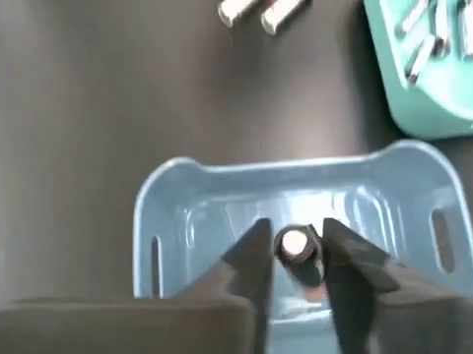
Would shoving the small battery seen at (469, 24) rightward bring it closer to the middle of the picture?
No

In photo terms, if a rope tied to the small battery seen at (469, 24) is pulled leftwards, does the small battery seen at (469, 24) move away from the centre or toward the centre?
Toward the centre

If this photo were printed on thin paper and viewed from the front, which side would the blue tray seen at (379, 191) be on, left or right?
Right

